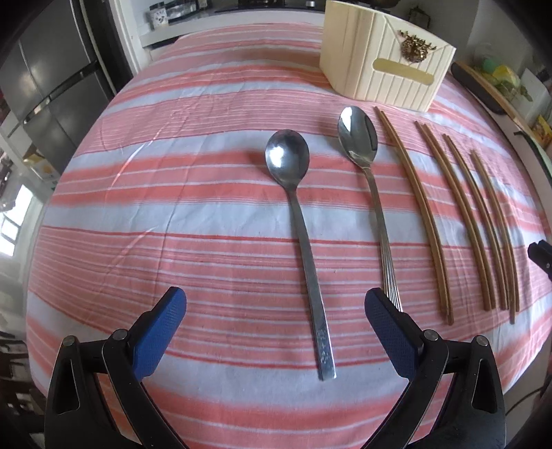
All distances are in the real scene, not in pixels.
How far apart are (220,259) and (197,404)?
0.323ft

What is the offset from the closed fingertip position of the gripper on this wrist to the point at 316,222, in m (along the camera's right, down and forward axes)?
(0.029, -0.039, 0.015)

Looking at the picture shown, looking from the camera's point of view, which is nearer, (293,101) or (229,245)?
(229,245)

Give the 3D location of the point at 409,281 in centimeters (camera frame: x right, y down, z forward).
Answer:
(9.6, 3.7, 12.6)

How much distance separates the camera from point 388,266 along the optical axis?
0.131 meters

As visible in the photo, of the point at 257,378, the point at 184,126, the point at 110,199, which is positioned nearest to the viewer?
the point at 257,378

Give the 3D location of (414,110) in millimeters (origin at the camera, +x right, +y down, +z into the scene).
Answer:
(197, -166, 216)

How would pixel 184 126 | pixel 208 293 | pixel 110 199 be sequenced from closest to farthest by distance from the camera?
pixel 208 293 → pixel 110 199 → pixel 184 126

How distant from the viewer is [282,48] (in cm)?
29.4

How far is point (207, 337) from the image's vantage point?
0.366 ft

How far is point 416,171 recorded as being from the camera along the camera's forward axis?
16.5cm

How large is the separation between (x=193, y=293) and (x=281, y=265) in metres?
0.059

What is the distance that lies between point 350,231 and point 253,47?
15.41 inches

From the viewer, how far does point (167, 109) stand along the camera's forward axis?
20.9cm

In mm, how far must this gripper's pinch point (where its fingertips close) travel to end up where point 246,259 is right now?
23

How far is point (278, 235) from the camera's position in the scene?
14.1 centimetres

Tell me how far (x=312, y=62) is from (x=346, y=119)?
0.193 metres

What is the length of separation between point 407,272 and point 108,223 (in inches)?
9.54

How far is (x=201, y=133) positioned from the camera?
0.609 feet

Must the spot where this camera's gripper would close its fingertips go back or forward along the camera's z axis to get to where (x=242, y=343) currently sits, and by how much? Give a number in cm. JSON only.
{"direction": "back", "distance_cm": 2.0}

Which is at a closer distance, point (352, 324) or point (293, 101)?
point (352, 324)

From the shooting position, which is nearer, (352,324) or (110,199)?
(352,324)

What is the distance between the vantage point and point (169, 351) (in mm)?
106

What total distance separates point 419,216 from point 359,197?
57 mm

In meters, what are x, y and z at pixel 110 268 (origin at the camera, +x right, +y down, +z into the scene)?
(-0.126, 0.031, 0.128)

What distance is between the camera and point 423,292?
12.1 cm

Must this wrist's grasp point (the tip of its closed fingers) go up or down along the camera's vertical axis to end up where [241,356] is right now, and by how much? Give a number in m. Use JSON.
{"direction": "down", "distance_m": 0.039}
